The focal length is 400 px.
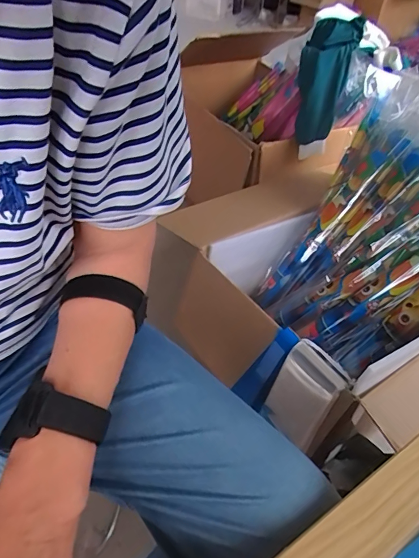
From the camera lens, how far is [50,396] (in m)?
0.258

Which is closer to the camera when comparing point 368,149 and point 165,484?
point 165,484

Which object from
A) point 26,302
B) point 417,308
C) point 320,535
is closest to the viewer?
point 320,535

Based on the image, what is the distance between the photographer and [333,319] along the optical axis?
784 mm

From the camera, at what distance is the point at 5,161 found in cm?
20.5

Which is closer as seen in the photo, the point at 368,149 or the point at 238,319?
the point at 238,319

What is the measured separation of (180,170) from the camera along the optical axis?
314mm

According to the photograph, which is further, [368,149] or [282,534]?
[368,149]

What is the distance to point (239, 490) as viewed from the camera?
33.1 centimetres

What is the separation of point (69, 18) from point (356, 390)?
548 mm

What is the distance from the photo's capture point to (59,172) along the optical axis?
23.3 cm

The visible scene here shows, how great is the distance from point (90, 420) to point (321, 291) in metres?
0.636

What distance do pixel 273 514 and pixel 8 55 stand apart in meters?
0.351

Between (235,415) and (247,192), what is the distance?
0.809 m

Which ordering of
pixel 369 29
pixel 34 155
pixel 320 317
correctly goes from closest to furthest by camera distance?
pixel 34 155
pixel 320 317
pixel 369 29

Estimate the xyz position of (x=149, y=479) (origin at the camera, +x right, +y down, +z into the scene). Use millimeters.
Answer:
(-51, 172, 345)

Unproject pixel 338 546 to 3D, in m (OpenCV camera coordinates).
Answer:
(0.094, 0.195, 0.293)

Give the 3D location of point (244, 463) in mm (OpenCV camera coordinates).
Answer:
(29, 156, 340)

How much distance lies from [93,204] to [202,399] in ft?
0.665

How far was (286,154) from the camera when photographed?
1.078 m

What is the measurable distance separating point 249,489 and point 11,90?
1.061 feet

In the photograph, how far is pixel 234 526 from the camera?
328mm

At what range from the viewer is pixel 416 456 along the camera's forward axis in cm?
35.1
